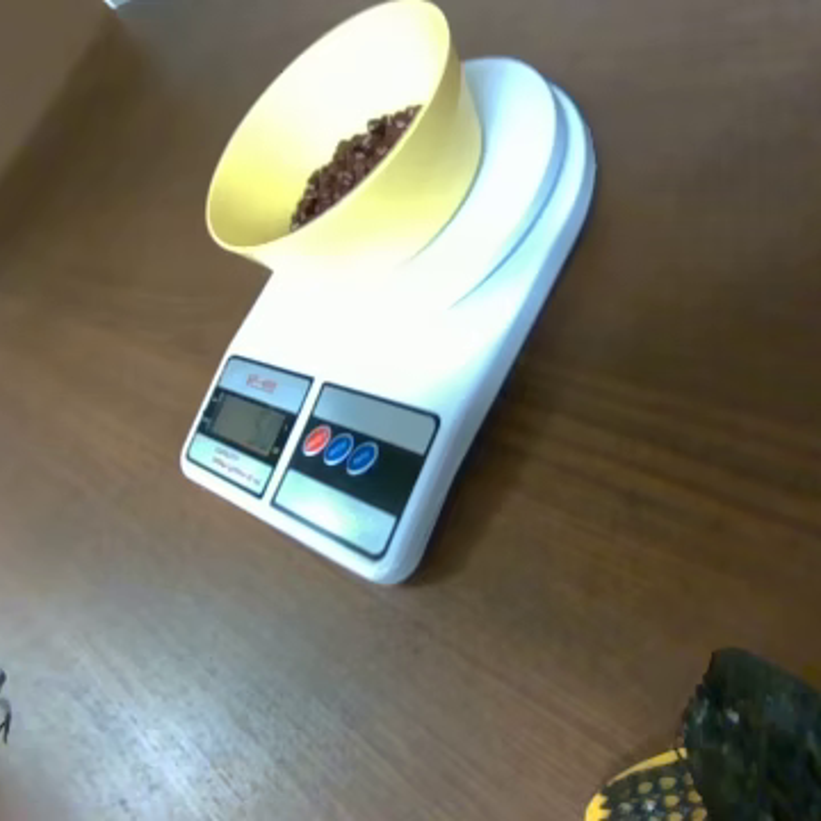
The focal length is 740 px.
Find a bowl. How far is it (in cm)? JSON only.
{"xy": [384, 64], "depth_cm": 31.0}
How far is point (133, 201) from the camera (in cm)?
60.9
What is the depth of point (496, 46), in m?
0.39
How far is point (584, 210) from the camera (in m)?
0.28
